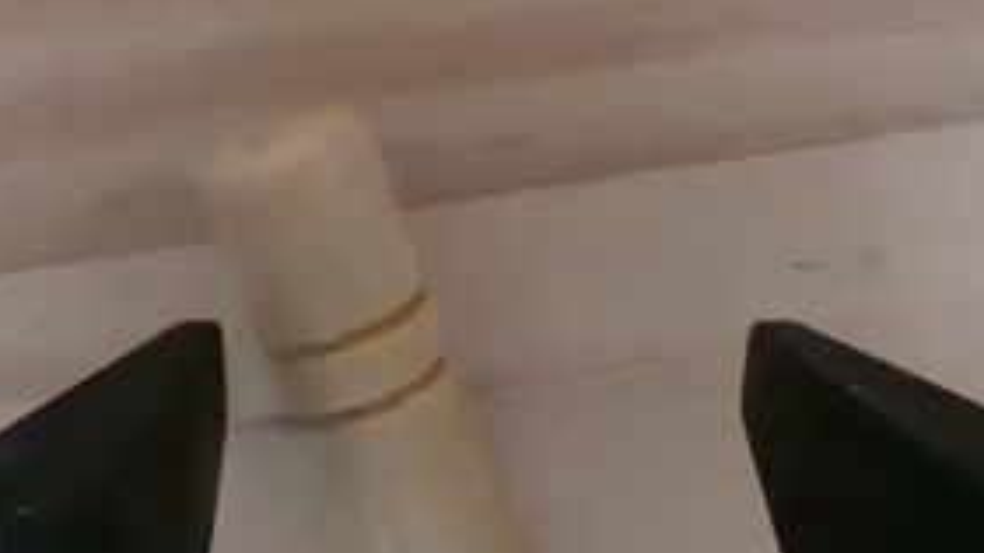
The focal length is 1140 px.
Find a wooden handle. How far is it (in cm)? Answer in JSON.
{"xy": [316, 239], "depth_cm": 10.9}
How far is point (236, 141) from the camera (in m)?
0.115
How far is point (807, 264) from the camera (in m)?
0.120
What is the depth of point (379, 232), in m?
0.113
